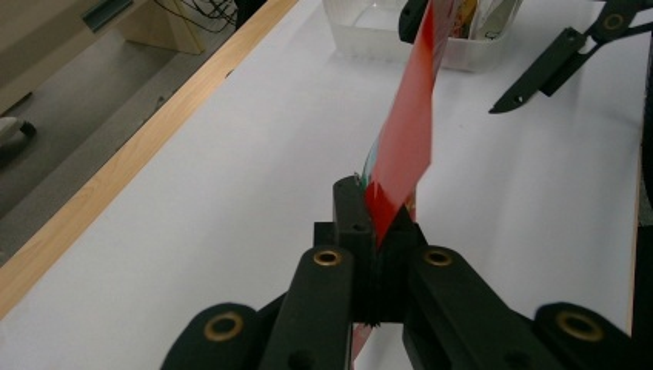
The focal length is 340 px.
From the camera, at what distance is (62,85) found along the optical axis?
1.699 m

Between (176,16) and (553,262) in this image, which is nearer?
(553,262)

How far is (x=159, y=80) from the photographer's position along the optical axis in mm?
1585

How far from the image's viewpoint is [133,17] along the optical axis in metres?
1.661

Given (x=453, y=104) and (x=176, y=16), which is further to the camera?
(x=176, y=16)

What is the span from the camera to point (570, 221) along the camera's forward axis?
287 mm

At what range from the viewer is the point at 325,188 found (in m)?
0.352

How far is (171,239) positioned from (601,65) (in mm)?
515

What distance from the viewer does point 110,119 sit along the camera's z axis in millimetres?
1483

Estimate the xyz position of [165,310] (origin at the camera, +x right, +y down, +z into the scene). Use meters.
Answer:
(-0.150, 0.116, 0.309)

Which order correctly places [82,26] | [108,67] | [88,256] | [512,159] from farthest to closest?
[108,67] → [82,26] → [88,256] → [512,159]

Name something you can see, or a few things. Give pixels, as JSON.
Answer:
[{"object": "packet", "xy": [408, 116]}]

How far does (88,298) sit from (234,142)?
22.2cm

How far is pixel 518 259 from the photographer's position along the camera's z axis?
0.910ft

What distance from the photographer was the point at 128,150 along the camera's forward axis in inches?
18.41

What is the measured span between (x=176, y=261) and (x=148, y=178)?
129 millimetres

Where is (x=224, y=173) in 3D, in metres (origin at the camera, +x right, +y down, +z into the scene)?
(-0.120, -0.014, 0.389)
